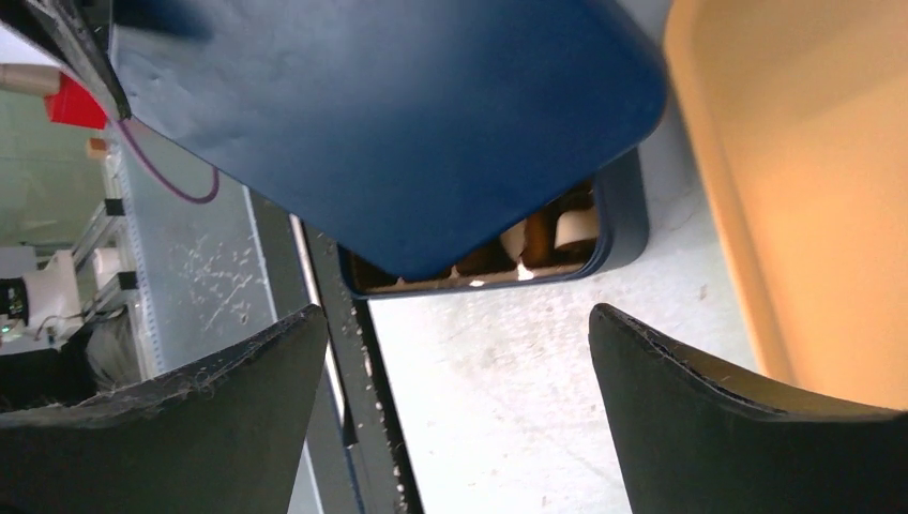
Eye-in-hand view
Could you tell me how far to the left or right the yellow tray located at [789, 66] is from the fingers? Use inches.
5.6in right
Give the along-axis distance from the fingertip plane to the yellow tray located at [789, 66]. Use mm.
about 104mm
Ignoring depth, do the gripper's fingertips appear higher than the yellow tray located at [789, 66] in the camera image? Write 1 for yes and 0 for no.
0
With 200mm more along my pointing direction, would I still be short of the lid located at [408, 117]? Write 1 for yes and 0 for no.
0
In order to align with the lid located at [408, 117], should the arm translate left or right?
left
